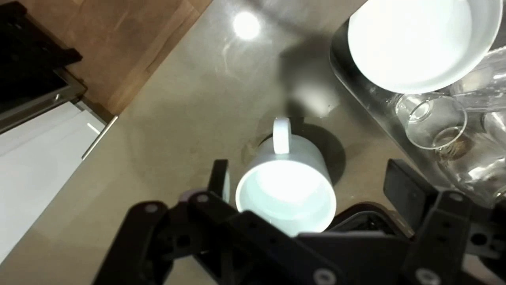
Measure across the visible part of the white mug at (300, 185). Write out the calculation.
Actual span ≈ 8.2 cm
Endpoints: (253, 159), (335, 205)
Apparent span = √((335 - 253)² + (205 - 159)²) = 94 px
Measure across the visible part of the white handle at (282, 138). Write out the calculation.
Actual span ≈ 3.2 cm
Endpoints: (282, 117), (282, 154)
Apparent span = 154 - 117 = 37 px
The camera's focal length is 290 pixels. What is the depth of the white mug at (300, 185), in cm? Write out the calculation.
Distance from the camera = focal length × actual span / apparent span = 290 × 8.2 / 94 = 25.3 cm
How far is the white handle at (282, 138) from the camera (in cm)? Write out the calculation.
Distance from the camera = focal length × actual span / apparent span = 290 × 3.2 / 37 = 25.1 cm
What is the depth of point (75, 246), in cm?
44.6
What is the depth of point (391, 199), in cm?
15.4
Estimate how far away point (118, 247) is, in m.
0.088
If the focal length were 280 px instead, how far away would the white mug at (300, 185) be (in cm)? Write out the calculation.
Distance from the camera = focal length × actual span / apparent span = 280 × 8.2 / 94 = 24.4 cm
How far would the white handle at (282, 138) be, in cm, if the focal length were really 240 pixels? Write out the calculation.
Distance from the camera = focal length × actual span / apparent span = 240 × 3.2 / 37 = 20.8 cm
